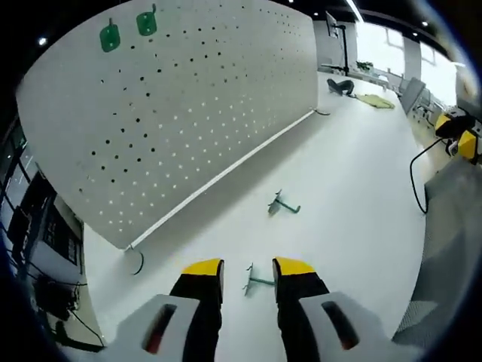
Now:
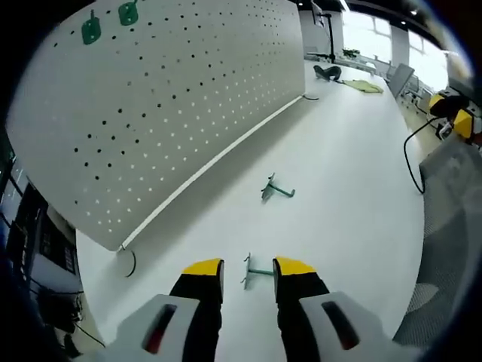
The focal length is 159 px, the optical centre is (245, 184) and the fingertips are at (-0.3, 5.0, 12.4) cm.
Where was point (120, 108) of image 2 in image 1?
[137, 118]
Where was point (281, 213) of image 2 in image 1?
[286, 226]
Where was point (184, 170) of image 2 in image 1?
[196, 179]
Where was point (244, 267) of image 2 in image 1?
[246, 276]
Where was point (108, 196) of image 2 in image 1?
[122, 198]
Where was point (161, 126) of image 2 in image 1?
[177, 137]
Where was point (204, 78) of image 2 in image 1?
[219, 92]
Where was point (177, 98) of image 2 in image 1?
[192, 111]
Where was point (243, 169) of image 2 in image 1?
[253, 183]
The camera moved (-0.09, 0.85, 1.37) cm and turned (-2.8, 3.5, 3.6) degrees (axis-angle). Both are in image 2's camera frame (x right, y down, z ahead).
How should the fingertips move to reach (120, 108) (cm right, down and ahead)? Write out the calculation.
Match in image 1: (137, 118)
Lens distortion: too large to triangulate
Depth ≈ 13.6 cm
Right of the camera ≈ -15.7 cm
Down from the camera ≈ -9.4 cm
From the fingertips = (right, down, depth) - fingertips = (-15.7, -9.4, 13.6) - (-0.3, 5.0, 12.4) = (-15.4, -14.4, 1.2) cm
Is that point where the fingertips would close? no
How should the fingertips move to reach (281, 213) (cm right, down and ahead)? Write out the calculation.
Match in image 1: (286, 226)
Lens distortion: small
With the camera's turn undone = (286, 226) rotated by (2.8, -3.5, -3.6) degrees = (278, 215)
Shift in x = 278 - 281 = -3 px, too small to triangulate
Depth ≈ 21.5 cm
Right of the camera ≈ 5.0 cm
Down from the camera ≈ 4.0 cm
From the fingertips = (right, down, depth) - fingertips = (5.0, 4.0, 21.5) - (-0.3, 5.0, 12.4) = (5.3, -1.0, 9.1) cm
Is that point where the fingertips would close? no
